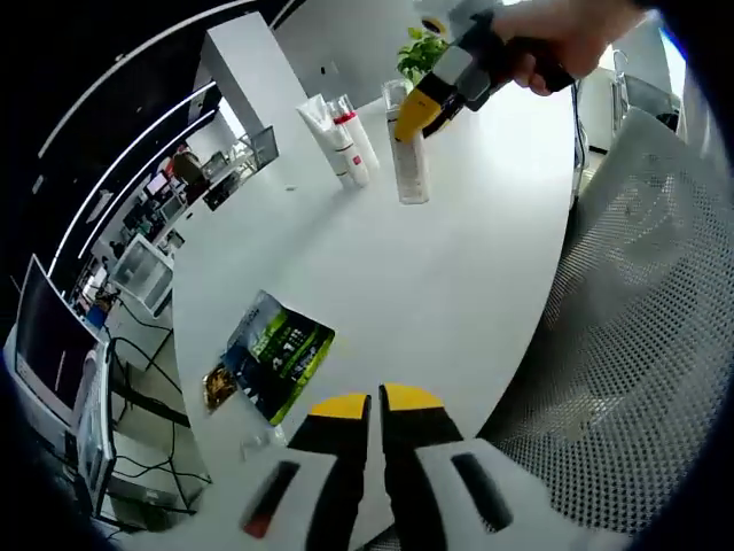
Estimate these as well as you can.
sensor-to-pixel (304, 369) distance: 21.7 centimetres
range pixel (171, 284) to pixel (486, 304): 194.6 centimetres
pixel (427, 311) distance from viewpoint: 21.0 centimetres
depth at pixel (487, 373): 15.5 centimetres
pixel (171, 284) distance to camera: 133.4 centimetres
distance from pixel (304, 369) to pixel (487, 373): 16.5 centimetres
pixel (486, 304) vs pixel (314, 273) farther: pixel (314, 273)
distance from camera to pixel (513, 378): 14.5 centimetres
